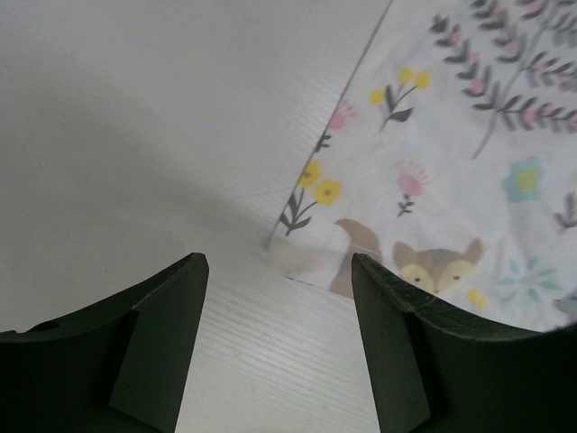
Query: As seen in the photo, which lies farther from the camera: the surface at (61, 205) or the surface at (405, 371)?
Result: surface at (61, 205)
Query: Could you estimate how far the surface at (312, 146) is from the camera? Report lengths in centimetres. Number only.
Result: 17.8
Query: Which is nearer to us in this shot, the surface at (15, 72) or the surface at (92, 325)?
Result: surface at (92, 325)
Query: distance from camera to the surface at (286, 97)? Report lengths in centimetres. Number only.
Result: 17.0
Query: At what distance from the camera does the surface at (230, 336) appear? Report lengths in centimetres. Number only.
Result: 19.5
